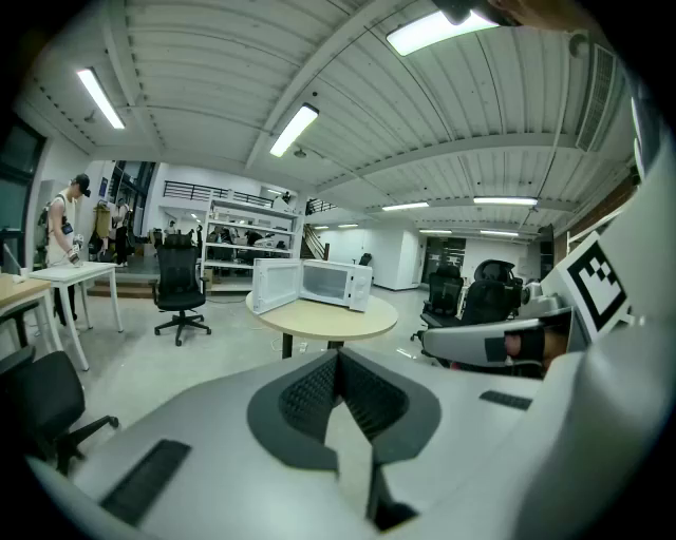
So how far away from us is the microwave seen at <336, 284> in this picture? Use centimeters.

About 100.4 centimeters from the camera.

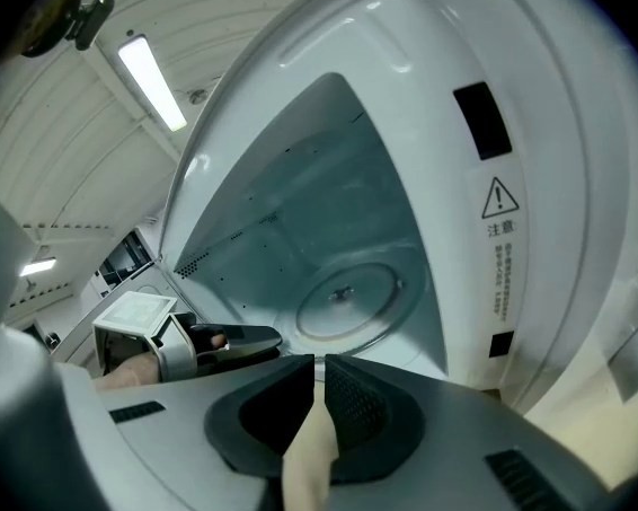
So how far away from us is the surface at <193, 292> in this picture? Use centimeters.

About 21.4 centimeters from the camera.

